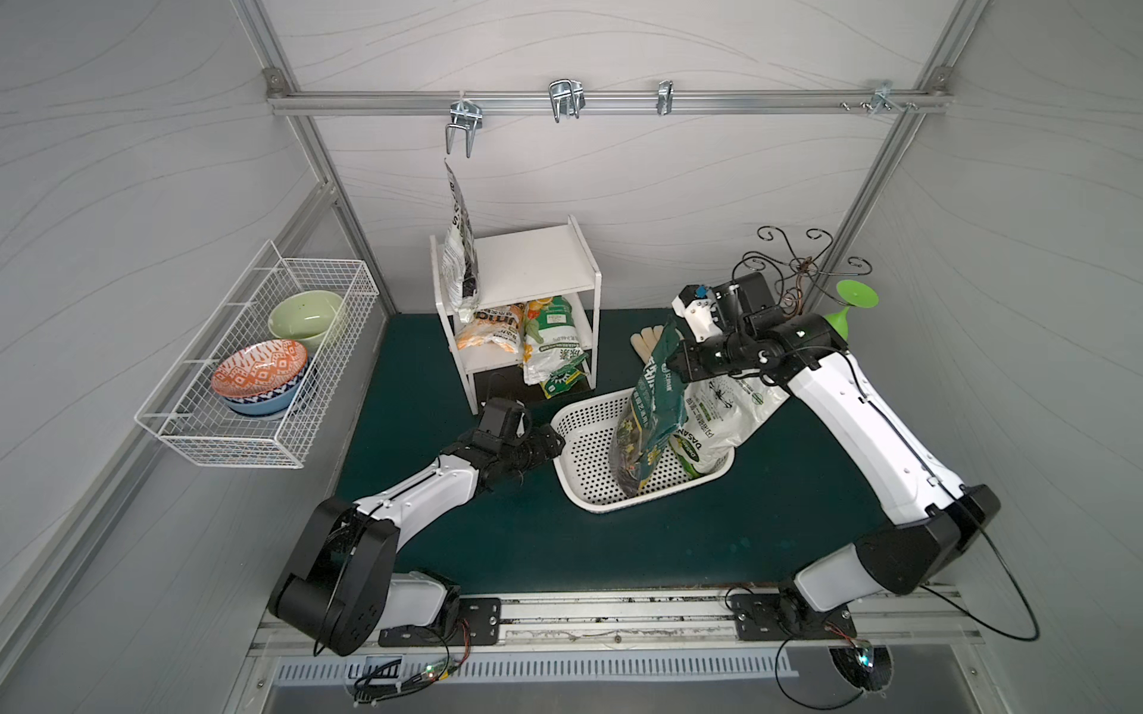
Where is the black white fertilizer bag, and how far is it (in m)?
(460, 279), 0.688 m
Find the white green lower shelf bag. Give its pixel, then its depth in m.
(552, 342), 0.889 m
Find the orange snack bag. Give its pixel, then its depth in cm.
(503, 327), 86.1 cm
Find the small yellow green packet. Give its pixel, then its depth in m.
(556, 384), 1.025 m
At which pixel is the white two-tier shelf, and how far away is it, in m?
(538, 264), 0.888 m
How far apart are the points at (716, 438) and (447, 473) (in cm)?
51.1
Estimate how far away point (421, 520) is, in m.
0.52
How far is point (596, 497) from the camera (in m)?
0.89
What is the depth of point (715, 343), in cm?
62.9
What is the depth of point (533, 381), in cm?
85.8
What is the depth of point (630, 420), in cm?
82.0
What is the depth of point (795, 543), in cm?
83.6
